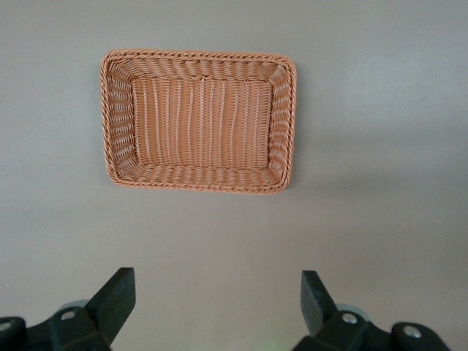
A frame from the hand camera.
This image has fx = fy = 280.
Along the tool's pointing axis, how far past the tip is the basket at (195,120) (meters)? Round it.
In the pointing direction, the distance still to close between the jaws and the basket at (195,120) is 0.42 meters.

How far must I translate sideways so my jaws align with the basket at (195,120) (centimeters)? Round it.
Lining my fingers up with the basket at (195,120) takes a sideways move of 7 centimeters left.

